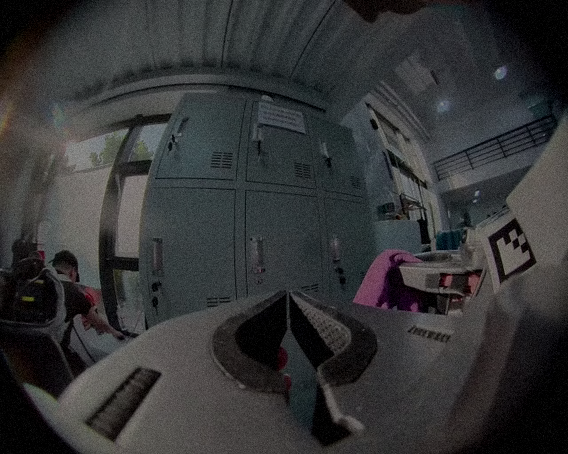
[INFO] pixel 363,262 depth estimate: 53.2 cm
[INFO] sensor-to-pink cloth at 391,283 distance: 14.8 cm
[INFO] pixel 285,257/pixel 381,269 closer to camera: pixel 381,269
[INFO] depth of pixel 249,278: 36.6 cm
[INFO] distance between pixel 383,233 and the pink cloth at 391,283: 53.1 cm
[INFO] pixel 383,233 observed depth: 56.5 cm
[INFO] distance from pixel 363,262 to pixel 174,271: 69.1 cm
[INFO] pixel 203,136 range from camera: 37.1 cm
